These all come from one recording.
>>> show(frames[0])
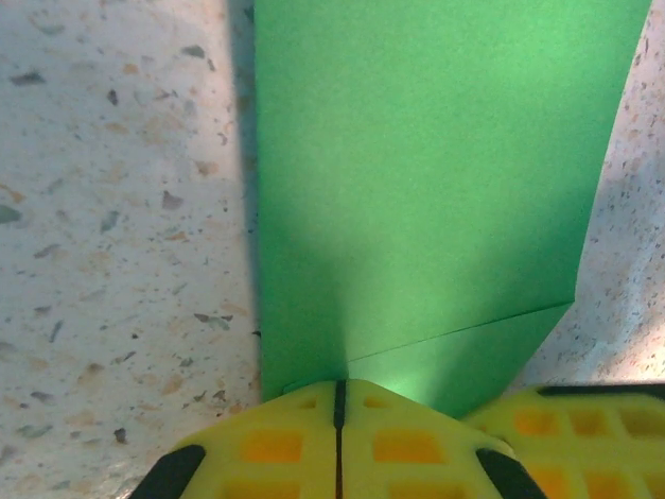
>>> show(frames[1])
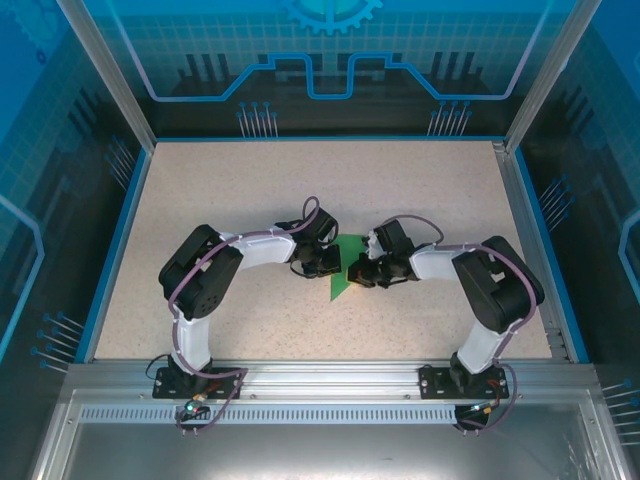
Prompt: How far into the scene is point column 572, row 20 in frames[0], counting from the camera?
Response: 3.4 inches

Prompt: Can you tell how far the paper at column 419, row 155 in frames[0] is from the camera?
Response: 3.1 inches

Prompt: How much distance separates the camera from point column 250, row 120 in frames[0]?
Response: 2.6 inches

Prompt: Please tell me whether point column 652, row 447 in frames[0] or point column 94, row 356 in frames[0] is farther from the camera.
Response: point column 652, row 447 in frames[0]

